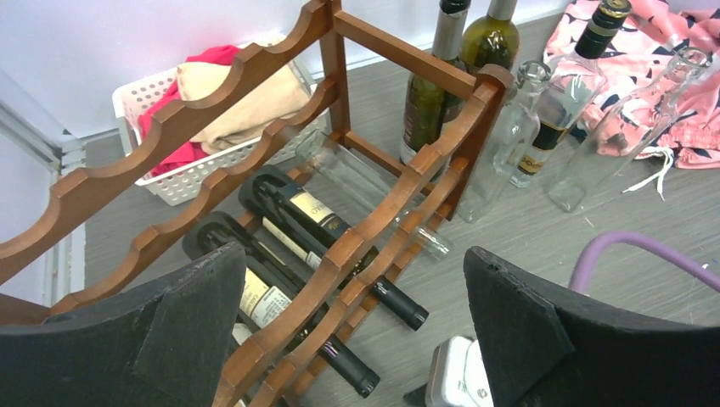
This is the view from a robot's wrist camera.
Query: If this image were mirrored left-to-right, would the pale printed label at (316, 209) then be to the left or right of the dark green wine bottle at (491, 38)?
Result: Right.
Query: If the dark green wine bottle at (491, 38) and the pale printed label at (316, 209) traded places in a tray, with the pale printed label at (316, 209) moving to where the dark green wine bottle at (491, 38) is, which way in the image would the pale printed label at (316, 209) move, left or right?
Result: Right.
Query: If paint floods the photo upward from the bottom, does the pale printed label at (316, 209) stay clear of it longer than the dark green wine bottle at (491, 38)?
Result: No.
